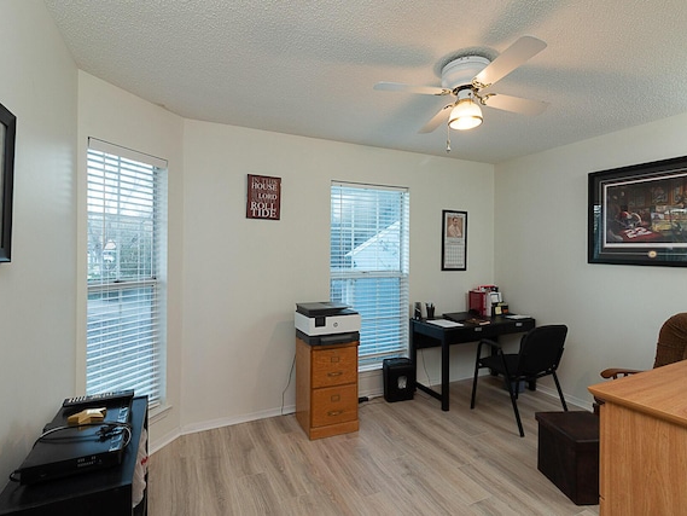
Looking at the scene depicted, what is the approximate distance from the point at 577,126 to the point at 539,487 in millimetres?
2683

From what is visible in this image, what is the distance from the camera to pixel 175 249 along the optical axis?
262cm

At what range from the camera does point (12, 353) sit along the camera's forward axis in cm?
124

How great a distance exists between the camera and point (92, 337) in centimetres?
204

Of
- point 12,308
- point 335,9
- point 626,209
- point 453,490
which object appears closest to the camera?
point 12,308

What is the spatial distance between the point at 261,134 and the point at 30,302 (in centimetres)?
209

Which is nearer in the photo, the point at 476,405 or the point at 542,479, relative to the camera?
the point at 542,479

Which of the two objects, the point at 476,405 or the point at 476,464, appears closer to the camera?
the point at 476,464

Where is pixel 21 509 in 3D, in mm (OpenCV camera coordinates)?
(-879, 684, 923)

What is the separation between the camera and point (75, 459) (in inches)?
42.1

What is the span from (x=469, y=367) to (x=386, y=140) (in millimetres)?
2662

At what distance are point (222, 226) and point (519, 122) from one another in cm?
254

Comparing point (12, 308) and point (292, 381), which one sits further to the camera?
point (292, 381)

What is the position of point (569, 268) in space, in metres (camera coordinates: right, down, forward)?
(2.16, 0.10, 3.39)

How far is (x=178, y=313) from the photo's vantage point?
2640 millimetres

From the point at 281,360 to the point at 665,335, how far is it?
2798mm

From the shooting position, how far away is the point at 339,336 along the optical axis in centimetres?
276

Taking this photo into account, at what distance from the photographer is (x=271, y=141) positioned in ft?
9.88

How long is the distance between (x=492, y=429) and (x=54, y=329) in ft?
10.0

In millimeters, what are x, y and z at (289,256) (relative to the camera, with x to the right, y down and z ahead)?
(-492, -10, 3113)

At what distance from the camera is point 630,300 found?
2947mm

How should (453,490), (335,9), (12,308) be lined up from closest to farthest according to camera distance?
(12,308)
(335,9)
(453,490)

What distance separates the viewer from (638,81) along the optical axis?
7.02 ft
